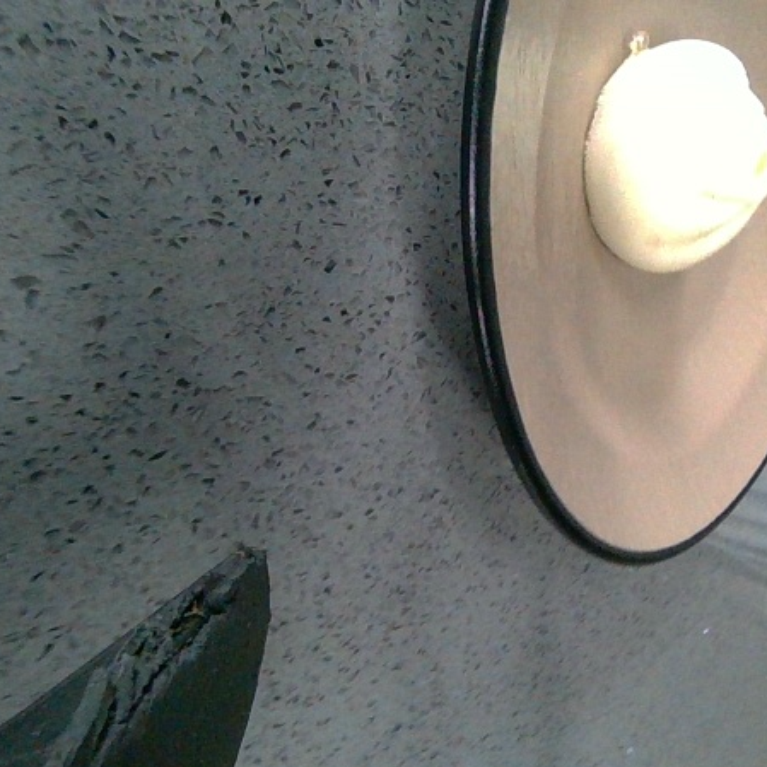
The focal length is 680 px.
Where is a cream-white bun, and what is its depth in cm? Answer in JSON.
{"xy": [682, 152], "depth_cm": 16.0}
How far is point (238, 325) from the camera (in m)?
0.141
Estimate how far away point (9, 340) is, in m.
0.112
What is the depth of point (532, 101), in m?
0.132
